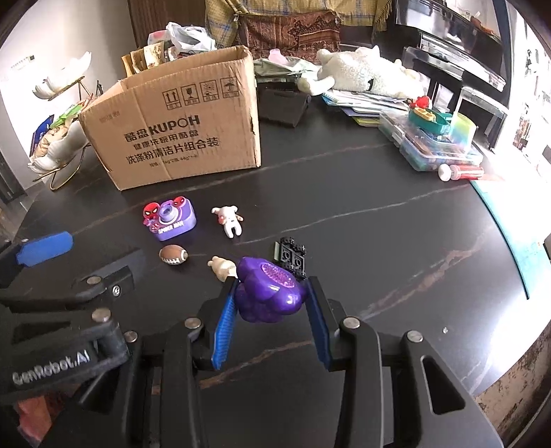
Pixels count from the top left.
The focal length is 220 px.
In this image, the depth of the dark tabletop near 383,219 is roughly 22.7 cm.
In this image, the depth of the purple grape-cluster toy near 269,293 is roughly 9.5 cm.
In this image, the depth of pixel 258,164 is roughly 28.6 cm.
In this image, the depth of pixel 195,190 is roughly 27.2 cm.
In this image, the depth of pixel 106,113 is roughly 17.4 cm.
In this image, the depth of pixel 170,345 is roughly 6.1 cm.
